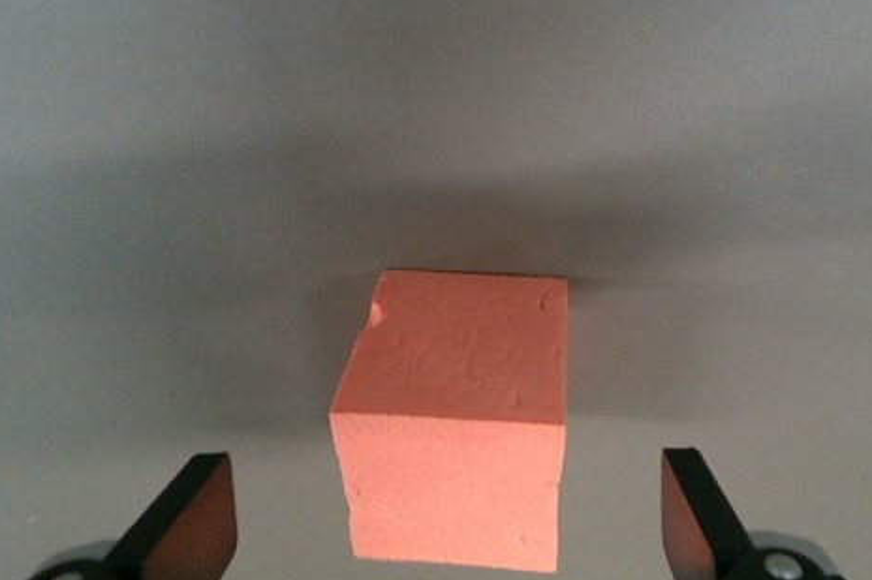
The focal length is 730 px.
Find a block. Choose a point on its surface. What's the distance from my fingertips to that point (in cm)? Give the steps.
Where the fingertips would meet: at (449, 462), depth ≈ 16.4 cm
Block: at (451, 417), depth ≈ 18.9 cm
Ahead = object depth − fingertip depth = 18.9 − 16.4 = 2.5 cm
Right of the fingertips ≈ -0.1 cm
Down from the fingertips ≈ -0.3 cm
Total distance = √(ahead² + right² + down²) = √(2.5² + (-0.1)² + (-0.3)²) = 2.5 cm
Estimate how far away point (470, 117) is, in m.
0.210
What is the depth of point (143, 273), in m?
0.251
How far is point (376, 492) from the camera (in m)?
0.204
